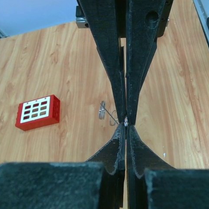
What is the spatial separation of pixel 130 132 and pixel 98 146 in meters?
0.293

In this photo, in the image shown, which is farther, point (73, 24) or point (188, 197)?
point (73, 24)

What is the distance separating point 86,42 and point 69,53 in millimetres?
61

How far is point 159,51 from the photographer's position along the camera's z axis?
0.474 meters

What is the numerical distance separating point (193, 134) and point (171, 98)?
0.303 ft

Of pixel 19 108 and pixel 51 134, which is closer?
pixel 51 134

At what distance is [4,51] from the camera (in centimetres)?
70.0

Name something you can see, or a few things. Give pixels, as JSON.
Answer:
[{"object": "ring", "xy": [103, 112]}]

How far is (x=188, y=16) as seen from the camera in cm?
49.9

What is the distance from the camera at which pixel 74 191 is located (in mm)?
32

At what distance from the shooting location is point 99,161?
79 mm

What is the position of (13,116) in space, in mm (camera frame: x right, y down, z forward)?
(-239, 31, 531)

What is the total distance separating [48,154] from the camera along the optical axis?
1.430 ft

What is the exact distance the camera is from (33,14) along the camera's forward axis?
0.728 m

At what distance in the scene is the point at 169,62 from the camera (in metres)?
0.446

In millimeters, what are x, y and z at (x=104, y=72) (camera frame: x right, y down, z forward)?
(2, -85, 501)

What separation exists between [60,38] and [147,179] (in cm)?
66.0

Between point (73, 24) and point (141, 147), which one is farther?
point (73, 24)
